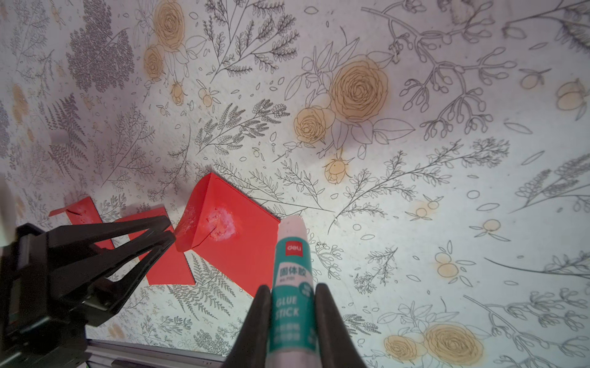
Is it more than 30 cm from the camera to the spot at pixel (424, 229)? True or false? false
